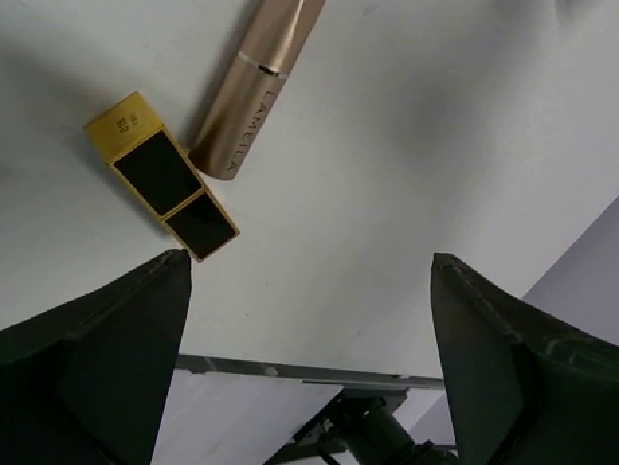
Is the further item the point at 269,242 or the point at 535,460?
the point at 269,242

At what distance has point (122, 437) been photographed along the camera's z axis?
0.348 feet

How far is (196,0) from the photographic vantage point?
6.82 inches

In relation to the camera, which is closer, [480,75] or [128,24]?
[128,24]

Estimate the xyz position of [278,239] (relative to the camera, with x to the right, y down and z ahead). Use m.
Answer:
(-0.017, 0.004, 0.294)

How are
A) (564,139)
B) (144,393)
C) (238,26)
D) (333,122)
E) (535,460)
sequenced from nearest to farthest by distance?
(535,460), (144,393), (238,26), (333,122), (564,139)

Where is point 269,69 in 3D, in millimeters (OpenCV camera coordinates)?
(-14, -59, 188)

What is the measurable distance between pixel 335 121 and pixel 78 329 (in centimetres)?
18.8

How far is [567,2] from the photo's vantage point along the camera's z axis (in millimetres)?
311

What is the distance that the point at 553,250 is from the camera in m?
0.698

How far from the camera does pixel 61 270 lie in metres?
0.217

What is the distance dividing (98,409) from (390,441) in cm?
51.6

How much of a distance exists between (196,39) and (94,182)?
6.5 cm

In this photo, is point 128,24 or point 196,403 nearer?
point 128,24

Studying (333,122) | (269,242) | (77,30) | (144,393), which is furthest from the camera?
(269,242)

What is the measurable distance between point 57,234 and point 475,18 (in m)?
0.226

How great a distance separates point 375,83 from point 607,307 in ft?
2.167

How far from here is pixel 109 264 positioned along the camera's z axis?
9.06 inches

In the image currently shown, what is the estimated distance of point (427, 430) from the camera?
2.773 feet

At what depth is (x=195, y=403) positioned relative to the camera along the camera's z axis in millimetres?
353

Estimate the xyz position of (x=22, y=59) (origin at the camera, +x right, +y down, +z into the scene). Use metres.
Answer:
(-0.085, -0.051, 0.154)

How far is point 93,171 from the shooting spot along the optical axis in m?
0.195

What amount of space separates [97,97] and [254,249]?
130 mm
